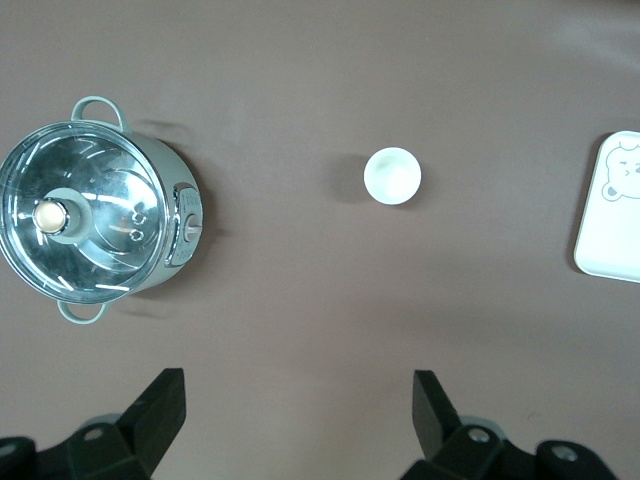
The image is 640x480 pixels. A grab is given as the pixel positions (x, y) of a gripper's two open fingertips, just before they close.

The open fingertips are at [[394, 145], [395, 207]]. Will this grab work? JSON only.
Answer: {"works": true}

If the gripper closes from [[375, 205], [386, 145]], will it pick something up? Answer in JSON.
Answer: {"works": true}

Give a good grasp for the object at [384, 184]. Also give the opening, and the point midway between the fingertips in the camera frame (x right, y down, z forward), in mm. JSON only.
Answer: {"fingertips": [[375, 150], [404, 204]], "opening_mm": 90, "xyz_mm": [98, -98, 569]}

